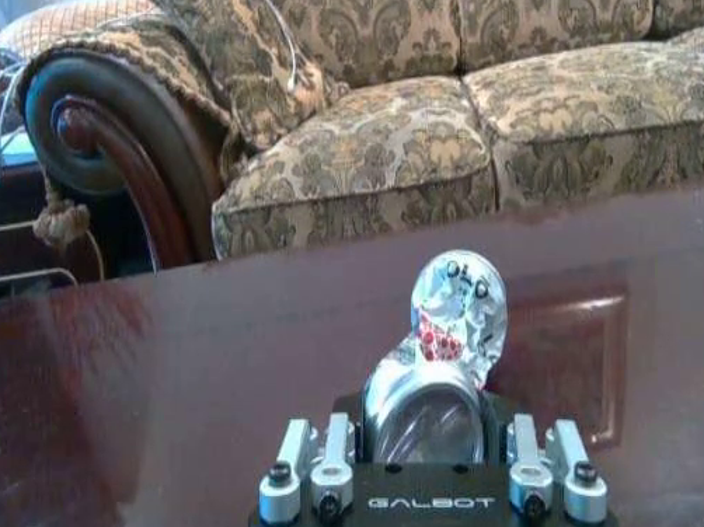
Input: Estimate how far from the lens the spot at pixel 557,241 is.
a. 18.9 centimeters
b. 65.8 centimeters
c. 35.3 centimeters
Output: c. 35.3 centimeters
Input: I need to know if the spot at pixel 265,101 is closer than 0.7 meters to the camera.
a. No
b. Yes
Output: a. No
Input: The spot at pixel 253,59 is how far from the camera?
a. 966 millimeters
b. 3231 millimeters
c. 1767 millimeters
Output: a. 966 millimeters
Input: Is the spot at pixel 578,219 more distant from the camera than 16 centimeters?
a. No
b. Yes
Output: b. Yes
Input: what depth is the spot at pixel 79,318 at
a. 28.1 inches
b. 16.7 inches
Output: b. 16.7 inches
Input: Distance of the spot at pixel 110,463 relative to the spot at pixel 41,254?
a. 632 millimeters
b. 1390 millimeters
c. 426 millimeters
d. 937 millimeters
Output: d. 937 millimeters
